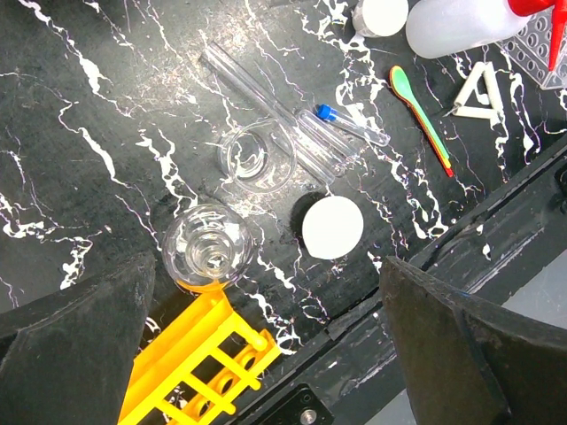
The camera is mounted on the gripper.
<question>If the gripper swept sideways toward the white lid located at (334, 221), which of its sides, left or right, would the gripper reach last, as seen from the camera?</question>
<answer>right</answer>
<question>If this image were spun half a turn, would the gripper appear right of the white lid?</question>
<answer>yes</answer>
